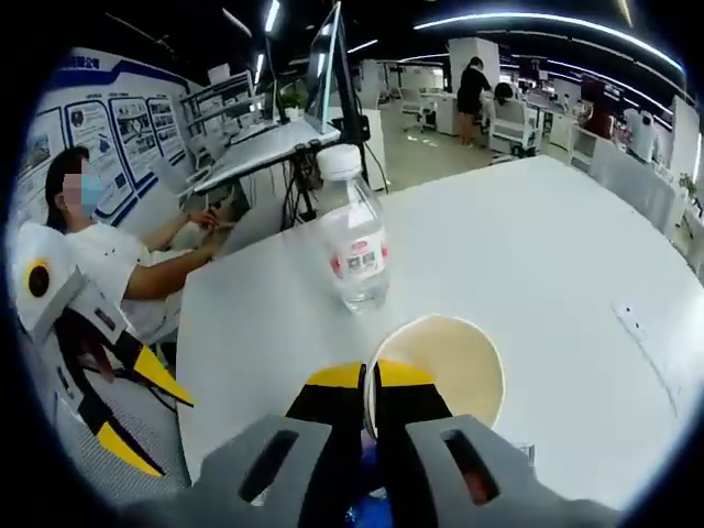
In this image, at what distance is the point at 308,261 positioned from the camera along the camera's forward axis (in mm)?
338

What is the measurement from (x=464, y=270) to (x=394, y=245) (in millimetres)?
108

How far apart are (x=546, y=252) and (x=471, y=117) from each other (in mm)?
3438

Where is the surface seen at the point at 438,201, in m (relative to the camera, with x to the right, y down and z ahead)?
(0.145, -0.107, 0.422)

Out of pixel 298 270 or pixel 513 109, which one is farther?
pixel 513 109

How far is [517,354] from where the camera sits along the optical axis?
0.190 m

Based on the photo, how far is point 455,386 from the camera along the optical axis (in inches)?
4.35

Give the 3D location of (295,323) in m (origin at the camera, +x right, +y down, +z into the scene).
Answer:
(-0.080, 0.078, 0.258)

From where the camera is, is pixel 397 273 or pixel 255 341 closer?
pixel 255 341

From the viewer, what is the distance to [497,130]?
2.094 metres

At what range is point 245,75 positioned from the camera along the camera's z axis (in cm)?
304.1

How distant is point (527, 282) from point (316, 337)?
0.279m

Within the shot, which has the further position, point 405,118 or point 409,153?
point 405,118

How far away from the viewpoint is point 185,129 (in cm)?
291.4

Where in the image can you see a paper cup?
(440,363)

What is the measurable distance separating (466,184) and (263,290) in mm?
461

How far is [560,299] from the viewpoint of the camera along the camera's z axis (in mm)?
223

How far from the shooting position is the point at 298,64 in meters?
3.111
